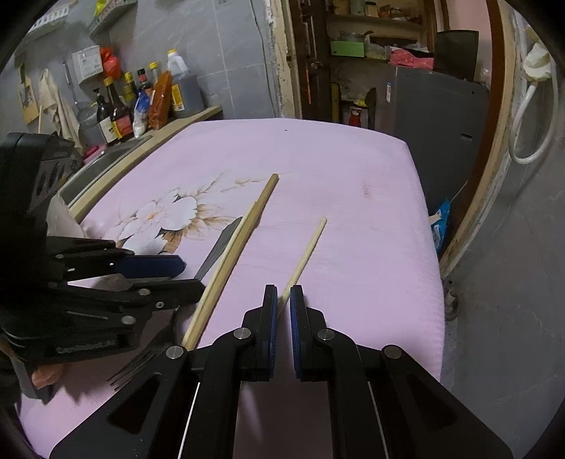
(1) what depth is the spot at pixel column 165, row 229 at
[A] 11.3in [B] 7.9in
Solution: B
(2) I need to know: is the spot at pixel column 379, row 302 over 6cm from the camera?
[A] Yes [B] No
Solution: A
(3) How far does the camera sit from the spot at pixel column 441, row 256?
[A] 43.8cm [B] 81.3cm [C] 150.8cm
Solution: B
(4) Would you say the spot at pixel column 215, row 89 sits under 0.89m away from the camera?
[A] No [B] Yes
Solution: B
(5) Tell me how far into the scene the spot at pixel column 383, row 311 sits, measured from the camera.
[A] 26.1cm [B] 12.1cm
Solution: B
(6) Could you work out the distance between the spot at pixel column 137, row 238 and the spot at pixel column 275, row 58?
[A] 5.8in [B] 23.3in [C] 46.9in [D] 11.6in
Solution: B
